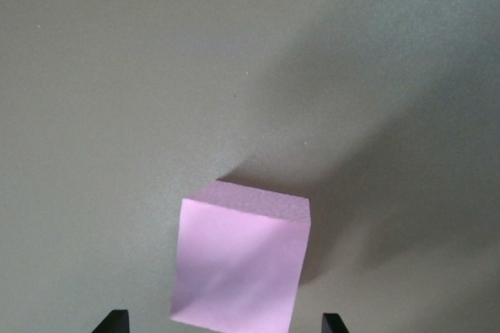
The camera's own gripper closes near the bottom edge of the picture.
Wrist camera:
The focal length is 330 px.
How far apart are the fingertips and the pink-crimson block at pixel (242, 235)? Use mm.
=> 52 millimeters.
